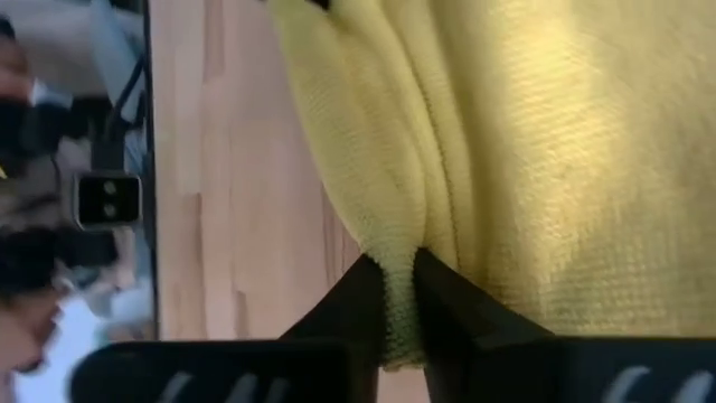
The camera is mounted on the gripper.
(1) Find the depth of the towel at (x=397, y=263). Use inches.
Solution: 3.7 in.
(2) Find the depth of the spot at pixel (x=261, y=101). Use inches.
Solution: 6.6 in.
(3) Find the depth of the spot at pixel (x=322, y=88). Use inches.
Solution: 4.6 in.
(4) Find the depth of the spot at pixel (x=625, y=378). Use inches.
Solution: 1.4 in.
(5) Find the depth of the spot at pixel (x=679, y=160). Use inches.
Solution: 3.0 in.
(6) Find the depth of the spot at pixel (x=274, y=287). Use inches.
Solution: 6.5 in.
